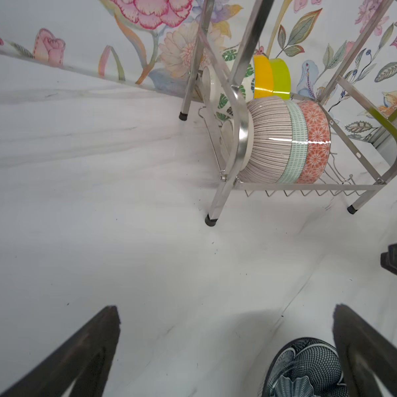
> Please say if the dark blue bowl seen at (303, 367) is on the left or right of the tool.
Right, I think.
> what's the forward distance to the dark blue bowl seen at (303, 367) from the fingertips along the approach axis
The dark blue bowl seen at (303, 367) is 6.0 centimeters ahead.
